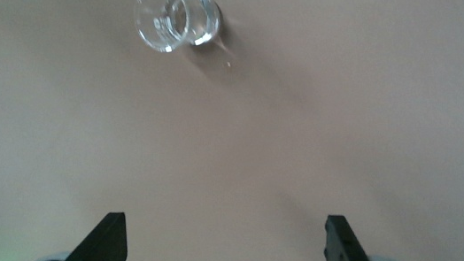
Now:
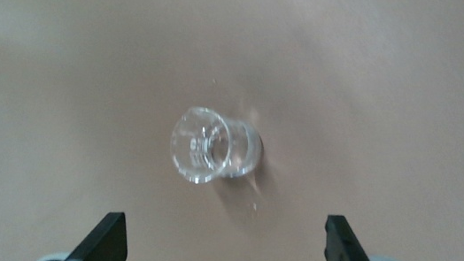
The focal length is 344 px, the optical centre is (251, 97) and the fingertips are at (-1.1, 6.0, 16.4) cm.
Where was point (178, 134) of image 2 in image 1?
[139, 14]
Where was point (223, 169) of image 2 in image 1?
[189, 36]
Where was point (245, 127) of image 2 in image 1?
out of view
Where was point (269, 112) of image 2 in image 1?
out of view
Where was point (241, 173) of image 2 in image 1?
[206, 39]
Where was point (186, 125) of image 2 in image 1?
[144, 4]
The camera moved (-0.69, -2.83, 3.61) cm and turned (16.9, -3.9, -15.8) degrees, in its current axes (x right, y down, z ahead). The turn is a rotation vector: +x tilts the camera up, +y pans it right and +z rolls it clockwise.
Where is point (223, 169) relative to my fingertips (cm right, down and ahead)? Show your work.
In image 1: (189, 36)
Lens distortion: small
Without the rotation = (189, 36) rotated by (-16.9, 3.9, 15.8) degrees = (218, 126)
Parallax in y = 126 − 169 = -43 px
Pixels from centre = 126 − 97 = 29 px
Depth = (focal length × move down − pixels from centre × move ahead) ÷ parallax = (344 × (-2.83) − 29 × 3.61) ÷ (-43) = (-973.52 − 104.69) ÷ (-43) = -1078.21 ÷ (-43) = 25.1 cm
Right of the camera = (x − centre x) × depth ÷ focal length = (223 − 251) × 25.1 ÷ 344 = -2.0 cm
Down from the camera = (y − centre y) × depth ÷ focal length = (169 − 97) × 25.1 ÷ 344 = 5.3 cm
From the fingertips = (right, down, depth) − fingertips = (-2.0, 5.3, 25.1) − (-1.1, 6.0, 16.4) = (-0.9, -0.7, 8.7) cm
Would closing now pinch that exact spot? no
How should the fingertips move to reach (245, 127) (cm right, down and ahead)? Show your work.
In image 1: out of view, so can't triangulate
Depth ≈ 27.8 cm
Right of the camera = (x − centre x) × depth ÷ focal length = (245 − 251) × 27.8 ÷ 344 = -0.5 cm
Down from the camera = (y − centre y) × depth ÷ focal length = (127 − 97) × 27.8 ÷ 344 = 2.4 cm
From the fingertips = (right, down, depth) − fingertips = (-0.5, 2.4, 27.8) − (-1.1, 6.0, 16.4) = (0.6, -3.6, 11.4) cm
Would closing now pinch that exact spot? no
